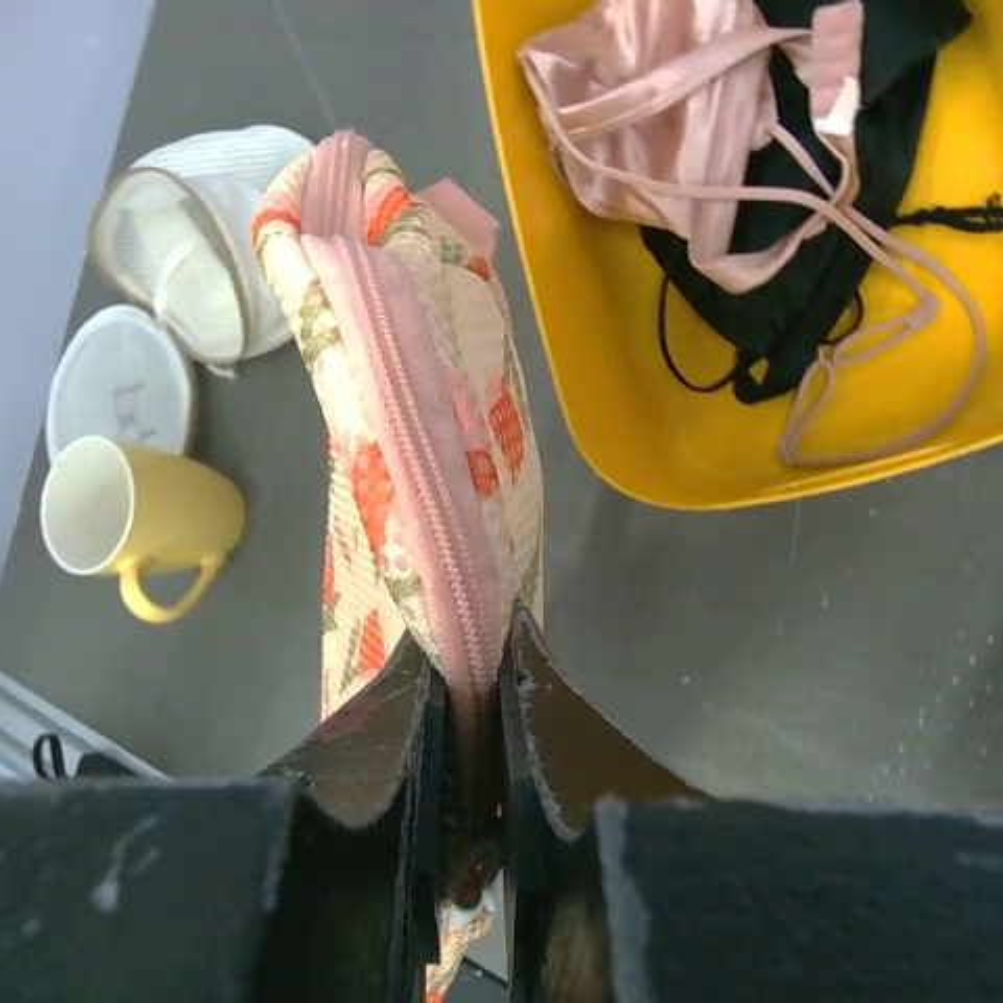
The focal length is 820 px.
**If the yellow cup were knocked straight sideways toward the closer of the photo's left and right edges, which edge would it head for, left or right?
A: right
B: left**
B: left

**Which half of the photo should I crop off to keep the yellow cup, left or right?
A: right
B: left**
A: right

